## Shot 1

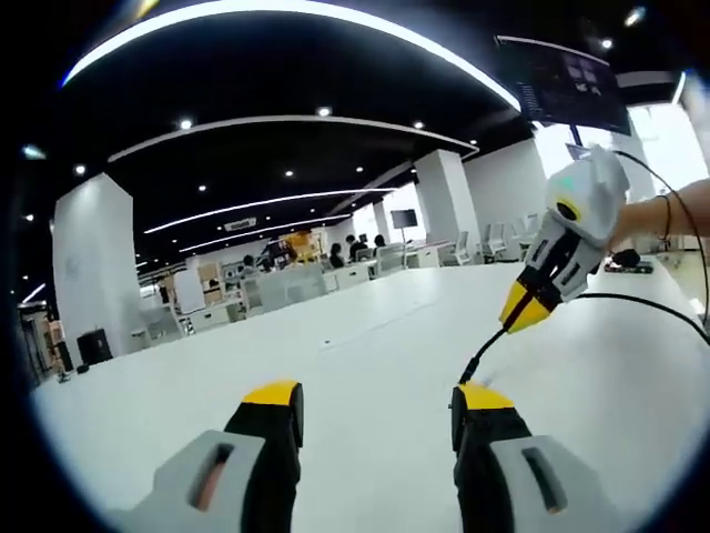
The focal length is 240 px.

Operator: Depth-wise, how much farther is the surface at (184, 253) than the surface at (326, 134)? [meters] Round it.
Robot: about 1.3 m
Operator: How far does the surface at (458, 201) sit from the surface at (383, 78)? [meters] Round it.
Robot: about 2.8 m
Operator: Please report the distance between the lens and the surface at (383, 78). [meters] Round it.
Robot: about 2.1 m
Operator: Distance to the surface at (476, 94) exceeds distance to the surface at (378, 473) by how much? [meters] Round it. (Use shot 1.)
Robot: about 2.3 m
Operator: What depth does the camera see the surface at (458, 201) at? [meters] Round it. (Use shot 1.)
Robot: about 4.2 m
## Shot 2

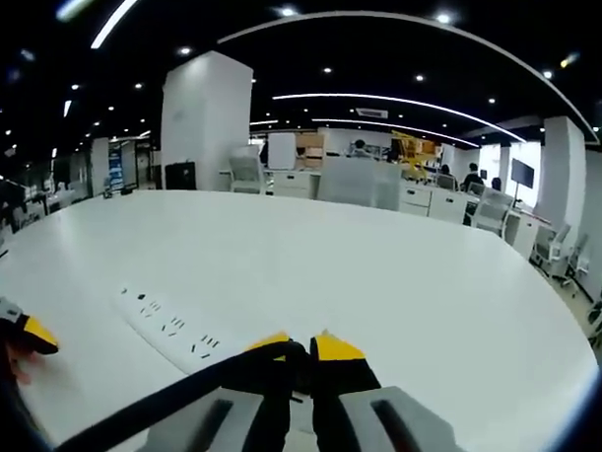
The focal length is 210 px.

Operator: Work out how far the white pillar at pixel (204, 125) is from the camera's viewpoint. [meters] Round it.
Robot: about 2.2 m
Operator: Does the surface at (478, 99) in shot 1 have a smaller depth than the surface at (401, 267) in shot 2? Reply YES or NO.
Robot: NO
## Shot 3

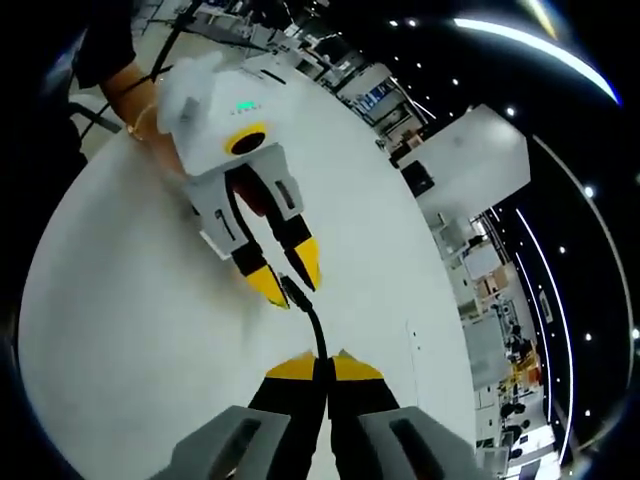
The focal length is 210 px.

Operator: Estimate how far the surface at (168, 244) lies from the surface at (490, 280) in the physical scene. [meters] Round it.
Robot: about 3.5 m
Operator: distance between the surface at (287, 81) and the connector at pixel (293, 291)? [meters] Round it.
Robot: about 1.0 m
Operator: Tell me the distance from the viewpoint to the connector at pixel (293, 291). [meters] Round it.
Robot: about 0.2 m
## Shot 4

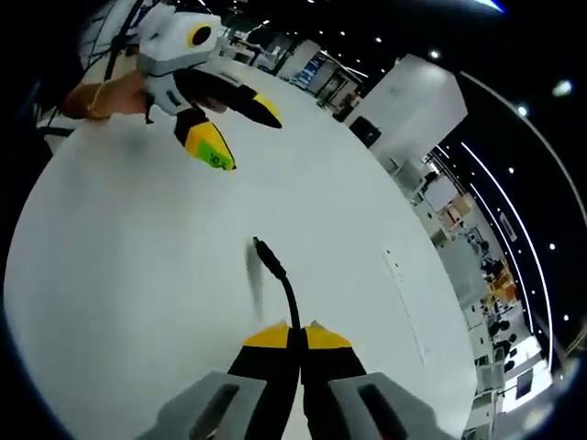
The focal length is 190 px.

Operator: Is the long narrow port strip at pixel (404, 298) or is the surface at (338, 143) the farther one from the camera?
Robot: the surface at (338, 143)
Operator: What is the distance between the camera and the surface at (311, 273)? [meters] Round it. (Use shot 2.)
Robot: about 0.3 m
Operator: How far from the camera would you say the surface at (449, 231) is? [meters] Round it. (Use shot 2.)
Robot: about 0.5 m
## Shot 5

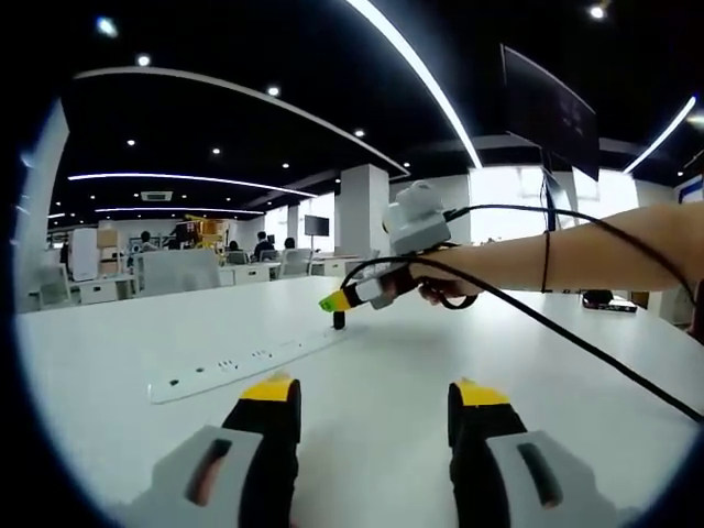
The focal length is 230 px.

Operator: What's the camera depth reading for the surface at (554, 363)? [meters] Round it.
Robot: about 0.2 m
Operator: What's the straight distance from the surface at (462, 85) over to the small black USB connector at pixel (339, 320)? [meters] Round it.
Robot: about 3.0 m
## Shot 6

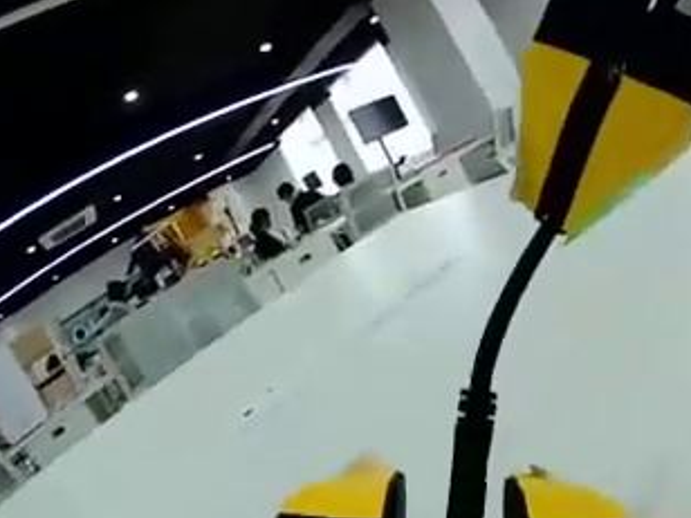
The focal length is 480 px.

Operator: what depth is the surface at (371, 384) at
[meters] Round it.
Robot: about 0.3 m
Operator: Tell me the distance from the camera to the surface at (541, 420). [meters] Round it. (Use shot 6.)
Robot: about 0.2 m
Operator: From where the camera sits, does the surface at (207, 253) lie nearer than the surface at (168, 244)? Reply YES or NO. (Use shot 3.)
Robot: NO
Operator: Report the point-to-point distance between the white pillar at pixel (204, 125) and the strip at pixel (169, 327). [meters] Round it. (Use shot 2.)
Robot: about 2.7 m
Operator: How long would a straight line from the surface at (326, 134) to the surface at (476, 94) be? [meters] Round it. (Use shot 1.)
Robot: about 2.4 m
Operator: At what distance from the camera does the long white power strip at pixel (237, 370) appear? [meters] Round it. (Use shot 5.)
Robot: about 0.2 m
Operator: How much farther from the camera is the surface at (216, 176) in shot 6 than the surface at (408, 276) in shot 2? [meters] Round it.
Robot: 5.9 m
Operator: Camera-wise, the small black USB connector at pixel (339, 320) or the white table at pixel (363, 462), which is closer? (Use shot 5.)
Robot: the white table
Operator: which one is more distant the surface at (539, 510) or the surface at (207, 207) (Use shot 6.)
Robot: the surface at (207, 207)
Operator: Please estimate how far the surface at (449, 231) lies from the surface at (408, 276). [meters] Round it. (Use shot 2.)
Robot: about 0.3 m
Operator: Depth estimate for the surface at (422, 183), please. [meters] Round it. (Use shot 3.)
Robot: about 2.4 m
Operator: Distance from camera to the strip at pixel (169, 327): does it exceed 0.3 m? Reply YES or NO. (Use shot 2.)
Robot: NO
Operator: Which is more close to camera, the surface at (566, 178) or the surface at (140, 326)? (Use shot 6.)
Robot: the surface at (566, 178)
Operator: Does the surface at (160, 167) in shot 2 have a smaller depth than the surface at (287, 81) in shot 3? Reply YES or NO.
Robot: NO
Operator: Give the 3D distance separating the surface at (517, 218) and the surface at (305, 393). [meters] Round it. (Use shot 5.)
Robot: about 4.8 m
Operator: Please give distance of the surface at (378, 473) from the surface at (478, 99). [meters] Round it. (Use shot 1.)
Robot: about 4.0 m
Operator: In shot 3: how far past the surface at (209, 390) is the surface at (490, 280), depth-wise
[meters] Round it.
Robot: about 2.3 m
